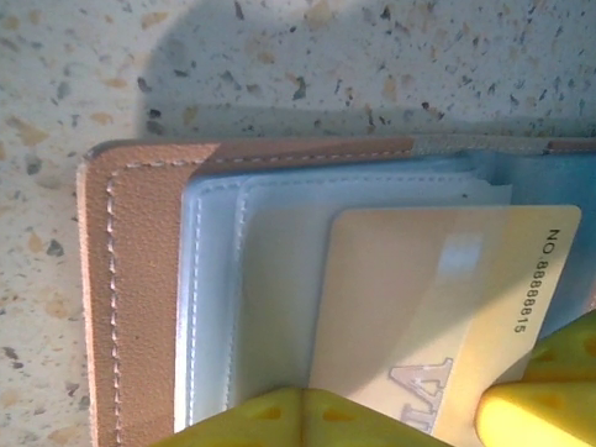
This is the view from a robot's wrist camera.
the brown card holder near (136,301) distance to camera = 0.072m.
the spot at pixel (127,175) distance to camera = 0.064m.
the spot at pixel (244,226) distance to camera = 0.073m.
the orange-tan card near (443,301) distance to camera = 0.096m.
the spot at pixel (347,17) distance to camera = 0.079m.
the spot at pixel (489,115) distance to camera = 0.107m.
